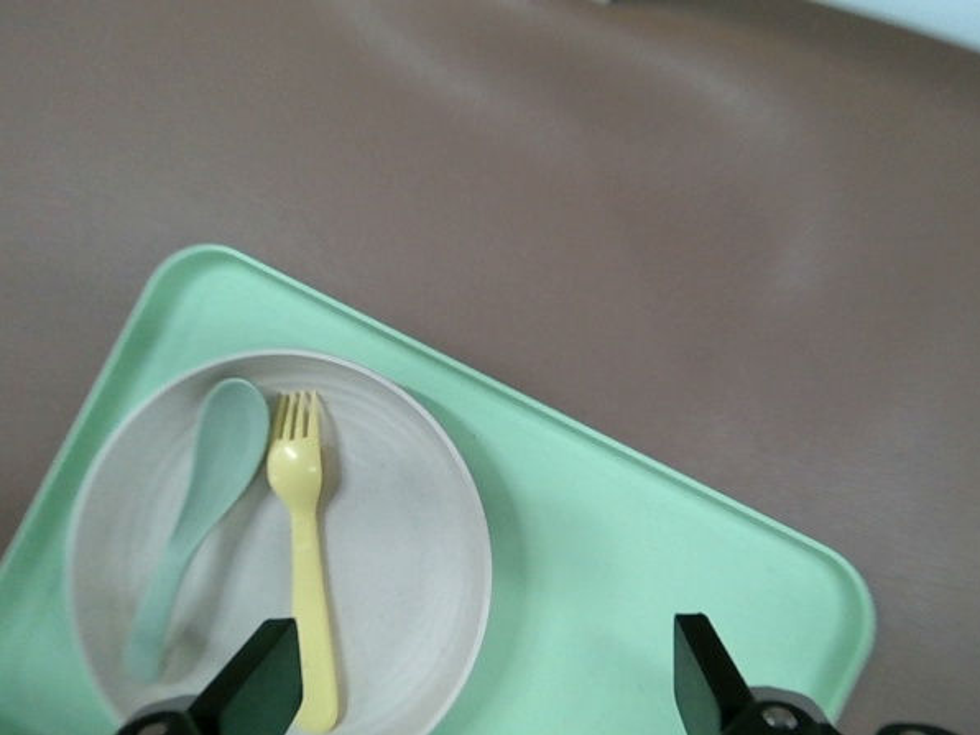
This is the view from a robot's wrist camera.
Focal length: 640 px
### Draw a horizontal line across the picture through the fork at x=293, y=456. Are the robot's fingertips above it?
No.

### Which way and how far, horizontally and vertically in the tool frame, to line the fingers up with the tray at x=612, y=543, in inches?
Shift 2.0 in right and 0.9 in down.

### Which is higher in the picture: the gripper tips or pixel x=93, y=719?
In the picture, the gripper tips appear higher than pixel x=93, y=719.

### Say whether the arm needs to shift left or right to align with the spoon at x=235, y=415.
Left, I think.

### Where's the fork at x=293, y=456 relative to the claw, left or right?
My answer: left.

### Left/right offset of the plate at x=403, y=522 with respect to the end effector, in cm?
I'd say 4.7 cm left.

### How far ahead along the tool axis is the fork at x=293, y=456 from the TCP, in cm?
12.7 cm along the approach axis.

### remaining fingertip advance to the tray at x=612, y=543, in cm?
Estimated 12.9 cm.

